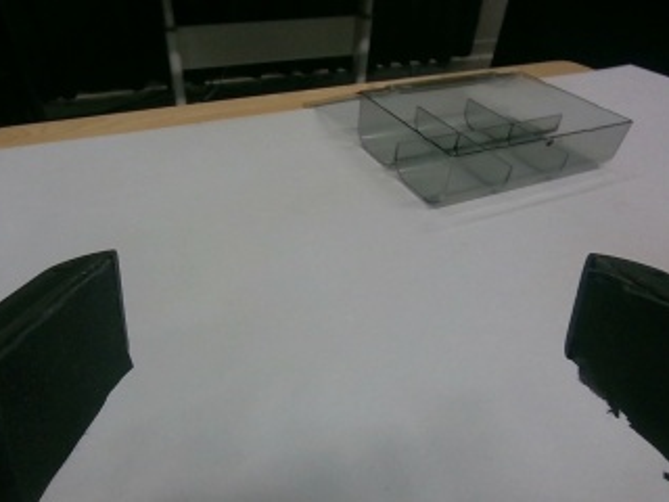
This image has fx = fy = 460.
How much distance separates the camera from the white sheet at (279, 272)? 27.5 centimeters
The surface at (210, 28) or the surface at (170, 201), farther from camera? The surface at (210, 28)
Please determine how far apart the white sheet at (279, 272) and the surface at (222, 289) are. 3.6 centimeters
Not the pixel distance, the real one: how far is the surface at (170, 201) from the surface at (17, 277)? 11.0 centimeters
